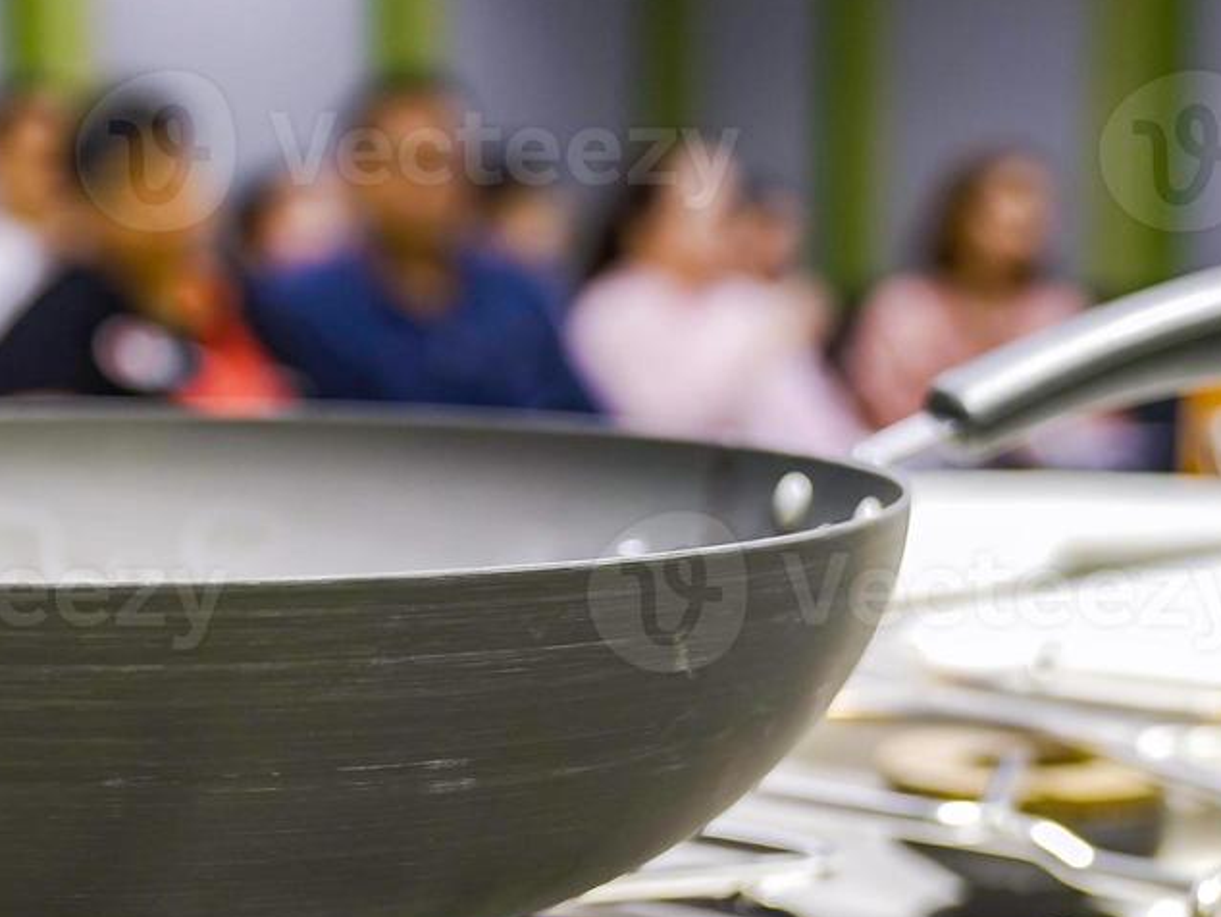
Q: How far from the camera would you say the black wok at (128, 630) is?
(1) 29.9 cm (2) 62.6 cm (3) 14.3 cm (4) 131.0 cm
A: (2) 62.6 cm
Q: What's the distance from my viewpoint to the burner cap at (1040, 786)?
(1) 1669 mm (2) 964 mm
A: (2) 964 mm
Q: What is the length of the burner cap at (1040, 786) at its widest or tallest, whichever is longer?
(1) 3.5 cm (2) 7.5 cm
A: (2) 7.5 cm
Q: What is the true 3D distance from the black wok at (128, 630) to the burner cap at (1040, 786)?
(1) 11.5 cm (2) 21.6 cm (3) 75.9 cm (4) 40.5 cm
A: (4) 40.5 cm
